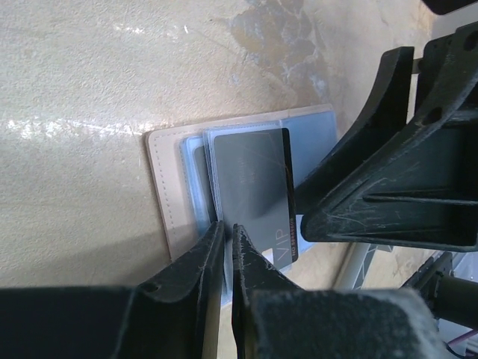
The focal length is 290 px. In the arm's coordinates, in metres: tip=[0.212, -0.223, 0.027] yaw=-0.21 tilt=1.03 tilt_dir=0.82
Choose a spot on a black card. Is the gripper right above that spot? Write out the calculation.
Black card: pixel (252, 179)
Spot straight below the gripper: (208, 225)
Offset right in the picture ≈ 0.023 m
Offset up in the picture ≈ 0.025 m
Picture right, in the arm's axes = (cos(yaw), sin(yaw)) = (cos(-0.21), sin(-0.21)) = (0.978, -0.208)
Picture up, in the arm's axes = (-sin(yaw), cos(yaw)) = (0.208, 0.978)
Move = offset right × picture right + offset up × picture up = 0.023 × (0.978, -0.208) + 0.025 × (0.208, 0.978) = (0.028, 0.020) m
New position = tip + move = (0.212, -0.223) + (0.028, 0.020) = (0.240, -0.203) m
Distance to move = √(0.028² + 0.020²) = 0.034 m
Lined up (within 0.02 m)? 0.034 ≥ 0.02, so no
